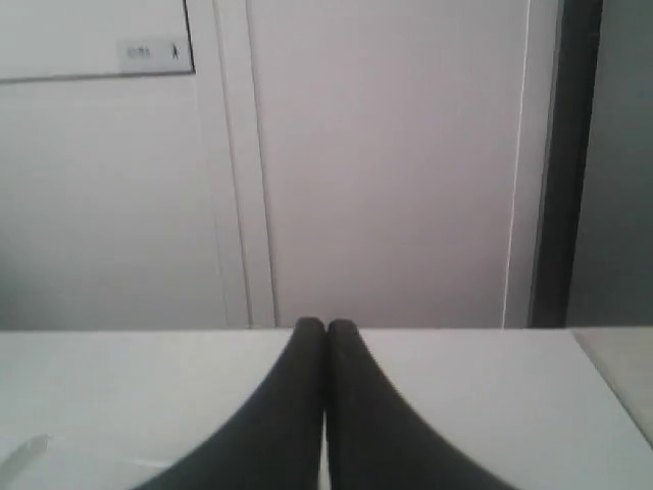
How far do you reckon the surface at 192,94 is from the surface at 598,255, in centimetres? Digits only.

73.5

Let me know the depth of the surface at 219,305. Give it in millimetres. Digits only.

1026

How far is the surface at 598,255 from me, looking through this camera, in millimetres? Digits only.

840

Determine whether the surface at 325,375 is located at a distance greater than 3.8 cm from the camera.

yes

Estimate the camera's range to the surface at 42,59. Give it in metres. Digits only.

0.872

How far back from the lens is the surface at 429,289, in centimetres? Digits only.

95.4

